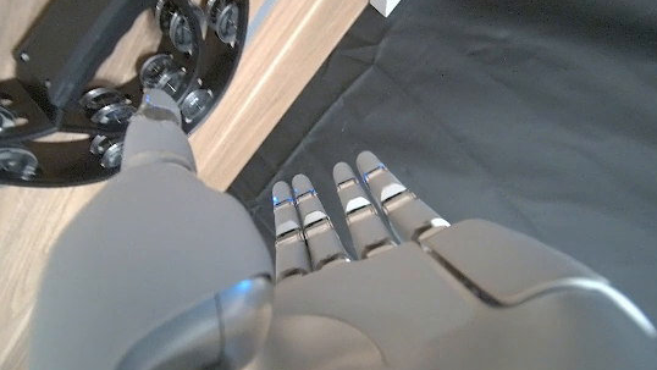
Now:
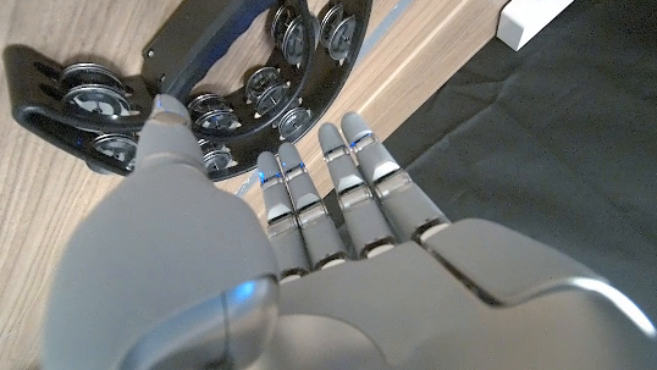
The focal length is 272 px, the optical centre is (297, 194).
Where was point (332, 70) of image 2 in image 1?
[225, 52]
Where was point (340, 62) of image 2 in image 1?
[231, 45]
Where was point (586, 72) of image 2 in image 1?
[433, 35]
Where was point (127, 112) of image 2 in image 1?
[11, 122]
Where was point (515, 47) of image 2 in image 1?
[384, 13]
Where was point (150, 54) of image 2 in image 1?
[25, 57]
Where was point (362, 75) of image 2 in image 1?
[256, 50]
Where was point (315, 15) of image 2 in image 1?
[198, 3]
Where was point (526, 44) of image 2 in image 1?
[393, 10]
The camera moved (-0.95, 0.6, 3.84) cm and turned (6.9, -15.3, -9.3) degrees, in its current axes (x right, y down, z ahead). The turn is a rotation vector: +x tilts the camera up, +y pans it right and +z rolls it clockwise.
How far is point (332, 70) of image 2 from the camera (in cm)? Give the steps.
Match in image 1: (225, 52)
Lens distortion: small, but non-square pixels can throw off triangulation
Estimated depth ≈ 24.9 cm
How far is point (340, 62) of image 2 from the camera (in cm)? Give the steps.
Match in image 1: (231, 45)
Lens distortion: small, but non-square pixels can throw off triangulation
Estimated depth ≈ 24.0 cm
